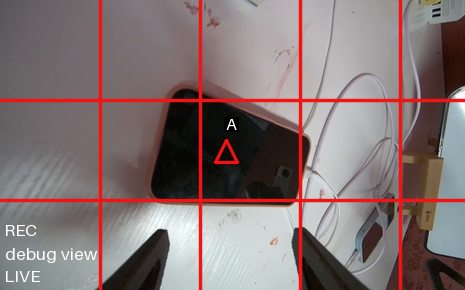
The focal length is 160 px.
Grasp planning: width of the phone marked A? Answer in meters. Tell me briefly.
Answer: Maybe 0.077 m.
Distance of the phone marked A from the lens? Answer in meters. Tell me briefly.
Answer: Approximately 0.129 m.
